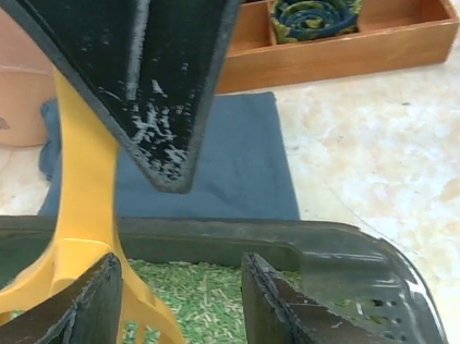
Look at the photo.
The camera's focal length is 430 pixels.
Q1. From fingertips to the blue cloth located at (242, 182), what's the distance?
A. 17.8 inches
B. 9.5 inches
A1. B

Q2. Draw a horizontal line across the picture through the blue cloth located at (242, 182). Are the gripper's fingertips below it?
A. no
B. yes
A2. B

